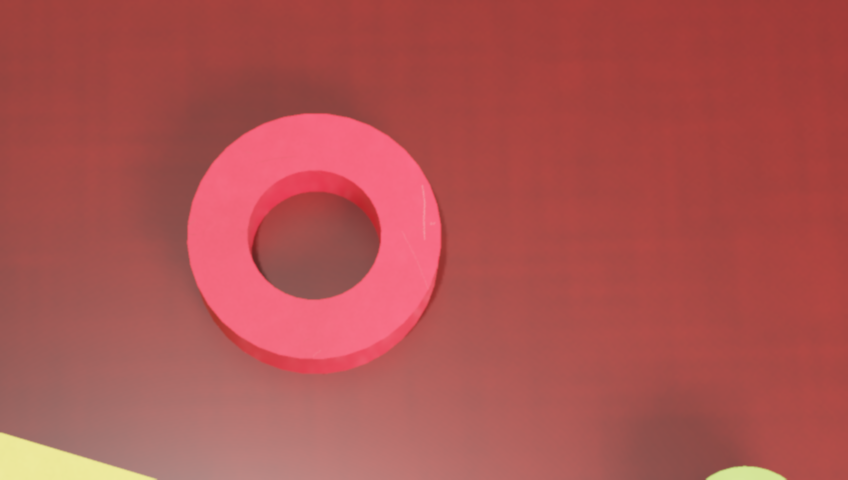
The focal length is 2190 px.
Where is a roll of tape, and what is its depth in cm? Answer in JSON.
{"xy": [291, 171], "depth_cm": 52.7}
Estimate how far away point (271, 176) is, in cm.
52.7
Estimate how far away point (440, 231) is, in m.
0.53
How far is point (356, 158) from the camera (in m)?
0.53
